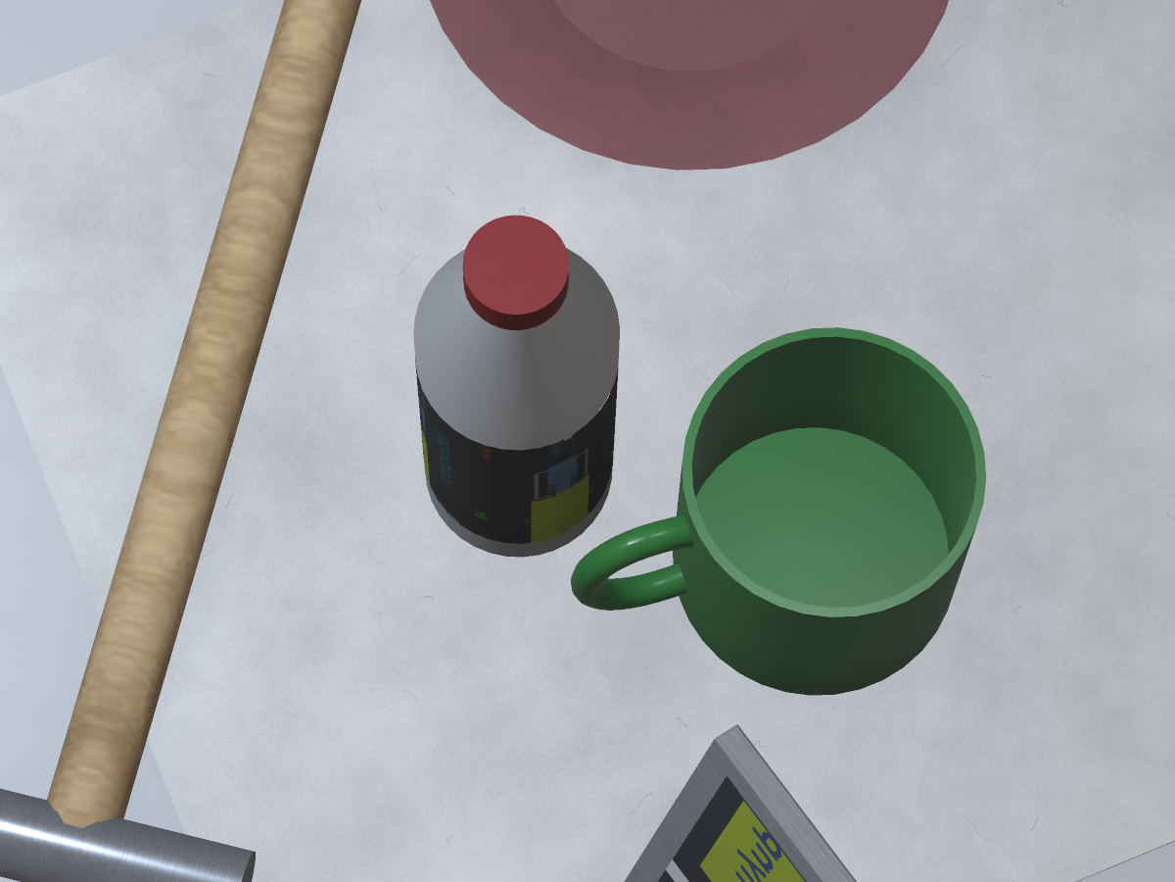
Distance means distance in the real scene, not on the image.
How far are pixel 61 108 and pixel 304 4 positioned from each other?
0.090 metres

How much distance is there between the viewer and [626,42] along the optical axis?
1375 mm

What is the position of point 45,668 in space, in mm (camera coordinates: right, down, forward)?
(-173, 73, 1310)

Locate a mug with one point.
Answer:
[813, 514]

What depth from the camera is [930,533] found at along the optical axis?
1.322m

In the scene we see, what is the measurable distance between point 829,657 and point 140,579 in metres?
0.218

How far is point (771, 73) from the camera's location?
1.368 m

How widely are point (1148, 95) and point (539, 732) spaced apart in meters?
0.300

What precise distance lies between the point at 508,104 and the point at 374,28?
5.8 centimetres

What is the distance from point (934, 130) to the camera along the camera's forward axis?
1370 millimetres

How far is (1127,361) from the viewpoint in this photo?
52.97 inches

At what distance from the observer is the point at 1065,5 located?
1.385m

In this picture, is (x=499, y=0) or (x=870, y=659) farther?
(x=499, y=0)

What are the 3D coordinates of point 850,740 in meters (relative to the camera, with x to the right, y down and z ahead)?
(0.084, 0.095, 1.304)

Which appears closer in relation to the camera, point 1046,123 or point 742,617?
point 742,617

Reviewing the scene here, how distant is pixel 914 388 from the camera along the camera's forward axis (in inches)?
49.89

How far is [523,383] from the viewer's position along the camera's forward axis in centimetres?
118.6
